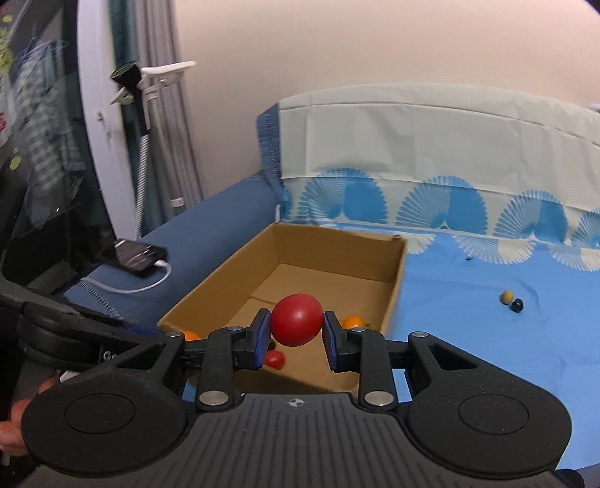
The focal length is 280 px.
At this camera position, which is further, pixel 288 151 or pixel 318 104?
pixel 288 151

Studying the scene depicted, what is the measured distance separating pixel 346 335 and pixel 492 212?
2.533 feet

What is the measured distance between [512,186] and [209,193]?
1.195 m

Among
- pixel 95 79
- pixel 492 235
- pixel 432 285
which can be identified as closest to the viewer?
pixel 432 285

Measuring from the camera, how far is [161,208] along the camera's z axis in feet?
3.196

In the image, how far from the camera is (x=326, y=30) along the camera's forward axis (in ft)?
2.390

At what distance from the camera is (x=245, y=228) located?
678 millimetres

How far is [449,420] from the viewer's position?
0.147 feet

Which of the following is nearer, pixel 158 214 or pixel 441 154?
pixel 441 154

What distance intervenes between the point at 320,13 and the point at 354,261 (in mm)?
841

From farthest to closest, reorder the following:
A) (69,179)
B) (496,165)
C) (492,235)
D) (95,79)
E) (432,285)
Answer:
(69,179) → (95,79) → (492,235) → (496,165) → (432,285)

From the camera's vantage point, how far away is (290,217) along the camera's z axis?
0.853 meters

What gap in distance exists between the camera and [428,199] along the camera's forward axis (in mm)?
711

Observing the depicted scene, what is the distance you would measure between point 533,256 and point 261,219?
75.7cm

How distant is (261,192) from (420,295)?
0.516 m

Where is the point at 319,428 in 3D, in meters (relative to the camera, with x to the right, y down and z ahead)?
(0.004, 0.035, 0.048)

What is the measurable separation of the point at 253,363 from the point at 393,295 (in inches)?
11.78

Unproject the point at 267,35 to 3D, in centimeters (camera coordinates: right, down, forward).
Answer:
(-10.6, -78.4, 80.0)

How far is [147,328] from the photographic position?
0.393 meters

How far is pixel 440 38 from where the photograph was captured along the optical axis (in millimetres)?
606

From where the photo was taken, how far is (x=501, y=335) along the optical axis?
393 mm

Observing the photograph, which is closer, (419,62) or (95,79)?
(419,62)

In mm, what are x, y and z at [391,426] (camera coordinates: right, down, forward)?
(19, 36, 47)
